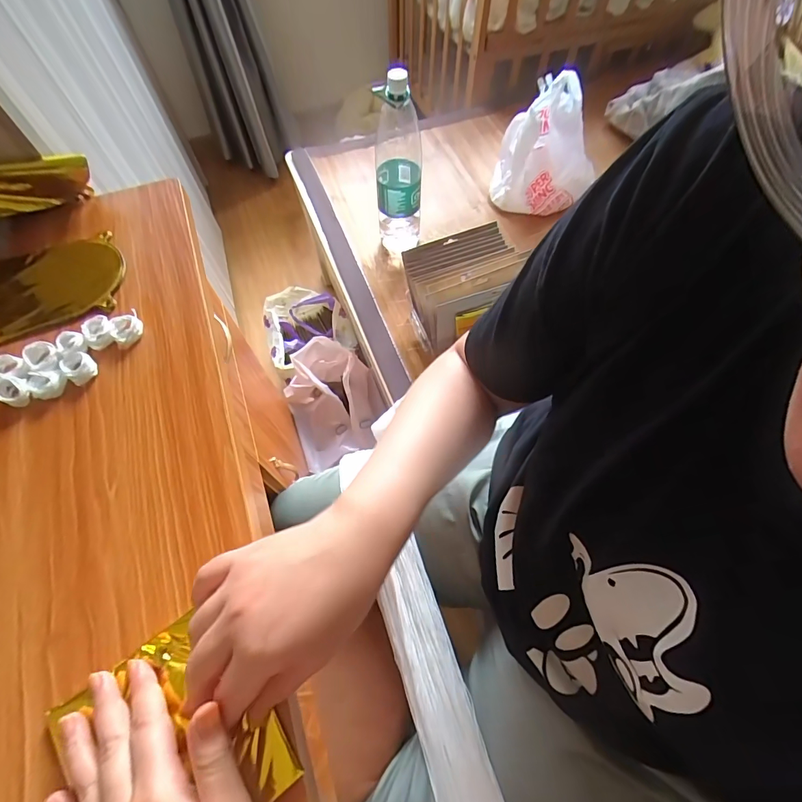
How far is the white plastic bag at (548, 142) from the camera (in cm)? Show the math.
Edge pixels: (548, 74), (547, 215)
Physical size ~ 30.2 cm
Size in the image = sqrt((548 - 547)**2 + (215 - 74)**2) = 141 px
Focal length ~ 410 px
Distance from the camera = focal length * physical size / size in the image = 410 * 30.2 / 141 = 87.8 cm
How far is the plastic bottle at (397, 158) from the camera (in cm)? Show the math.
Edge pixels: (396, 63), (400, 254)
Physical size ~ 36.5 cm
Size in the image = sqrt((400 - 396)**2 + (254 - 63)**2) = 191 px
Distance from the camera = focal length * physical size / size in the image = 410 * 36.5 / 191 = 78.4 cm
